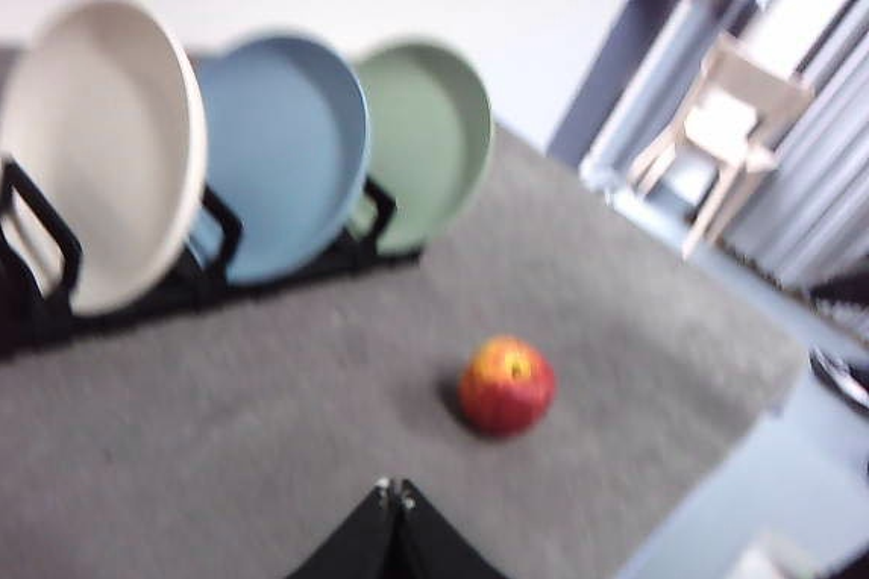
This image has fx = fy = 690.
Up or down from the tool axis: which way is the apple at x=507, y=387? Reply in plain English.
For pointing at the apple at x=507, y=387, the required vertical shift in the tool frame is down.
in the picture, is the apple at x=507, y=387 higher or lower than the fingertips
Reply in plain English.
The apple at x=507, y=387 is higher in the picture.
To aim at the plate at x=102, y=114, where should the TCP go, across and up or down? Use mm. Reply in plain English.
Jog 195 mm to the left and 66 mm up.
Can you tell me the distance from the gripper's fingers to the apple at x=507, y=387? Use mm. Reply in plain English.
I estimate 392 mm.
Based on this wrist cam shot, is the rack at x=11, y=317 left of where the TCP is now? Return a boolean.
True
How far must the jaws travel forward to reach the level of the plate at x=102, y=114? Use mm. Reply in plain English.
The plate at x=102, y=114: 383 mm.
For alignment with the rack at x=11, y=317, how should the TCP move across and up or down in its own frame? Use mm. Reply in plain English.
The in-plane displacement from the gripper axis to the rack at x=11, y=317 amounts to 237 mm to the left and 51 mm down.
